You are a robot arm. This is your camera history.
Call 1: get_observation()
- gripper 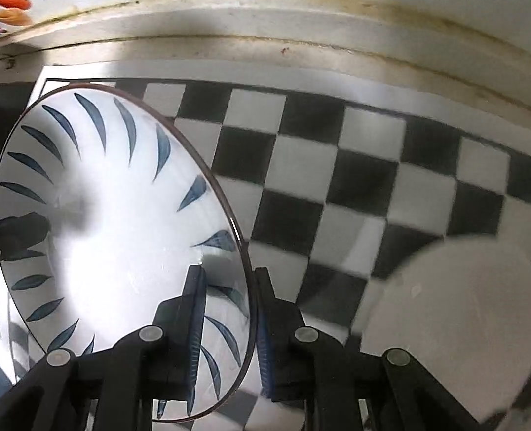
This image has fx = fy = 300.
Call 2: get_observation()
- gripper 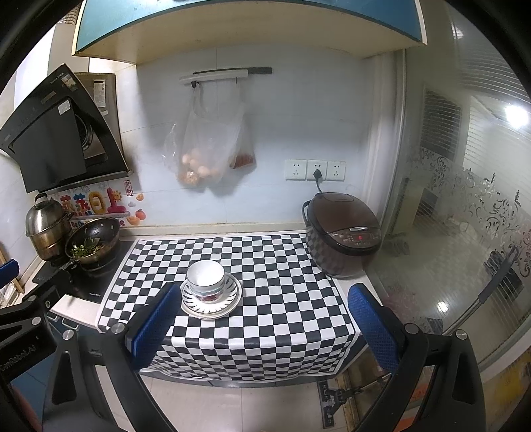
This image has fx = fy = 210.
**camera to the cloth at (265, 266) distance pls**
842 millimeters

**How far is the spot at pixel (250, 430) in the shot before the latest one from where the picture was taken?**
222 millimeters

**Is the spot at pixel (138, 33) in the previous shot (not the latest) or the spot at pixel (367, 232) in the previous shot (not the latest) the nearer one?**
the spot at pixel (367, 232) in the previous shot (not the latest)

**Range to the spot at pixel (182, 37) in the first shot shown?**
253 millimeters

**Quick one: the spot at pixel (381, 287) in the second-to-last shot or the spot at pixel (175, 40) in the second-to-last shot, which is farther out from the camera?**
the spot at pixel (175, 40) in the second-to-last shot

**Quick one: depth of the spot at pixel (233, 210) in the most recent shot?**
1003 millimeters

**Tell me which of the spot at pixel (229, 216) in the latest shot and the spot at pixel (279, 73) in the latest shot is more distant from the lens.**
the spot at pixel (229, 216) in the latest shot

